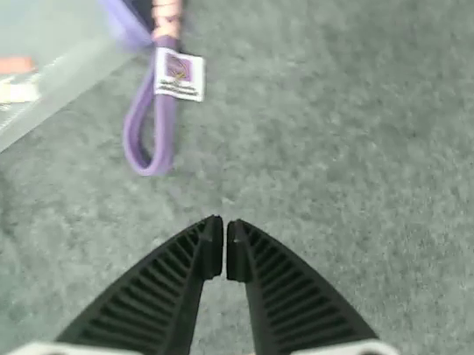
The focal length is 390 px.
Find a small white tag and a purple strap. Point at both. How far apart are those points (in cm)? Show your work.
Small white tag: at (180, 73), depth ≈ 24.8 cm
Purple strap: at (156, 165), depth ≈ 24.7 cm
Offset in the image plane ≈ 6.0 cm
Depth offset = 24.8 − 24.7 = 0.1 cm
Distance = √(offset in the image plane² + depth offset²) = √(6.0² + 0.1²) = 6.0 cm
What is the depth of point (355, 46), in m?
0.242
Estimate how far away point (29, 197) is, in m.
0.261
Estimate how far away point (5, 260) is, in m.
0.266
